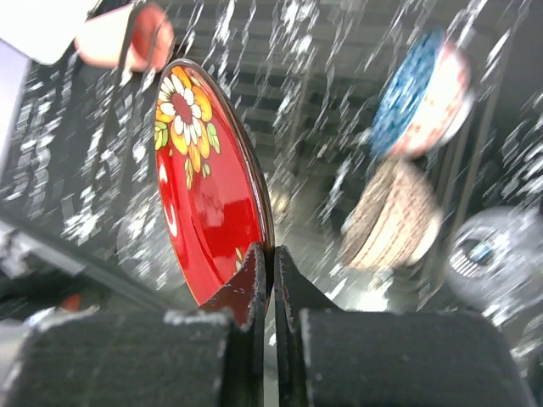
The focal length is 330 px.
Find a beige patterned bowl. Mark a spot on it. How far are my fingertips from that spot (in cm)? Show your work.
Where the fingertips would meet: pixel (270, 250), depth ~ 14.9 cm
Beige patterned bowl: pixel (394, 220), depth ~ 27.8 cm
Ahead = object depth - fingertip depth = 27.8 - 14.9 = 12.9 cm
Right of the fingertips ~ 10.2 cm
Down from the fingertips ~ -0.8 cm
Straight-line distance = sqrt(ahead**2 + right**2 + down**2) = sqrt(12.9**2 + 10.2**2 + (-0.8)**2) = 16.5 cm
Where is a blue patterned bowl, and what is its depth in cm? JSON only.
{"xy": [402, 99], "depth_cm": 31.2}
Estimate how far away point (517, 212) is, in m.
0.356
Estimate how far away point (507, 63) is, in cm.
36.6
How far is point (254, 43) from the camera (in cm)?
47.0
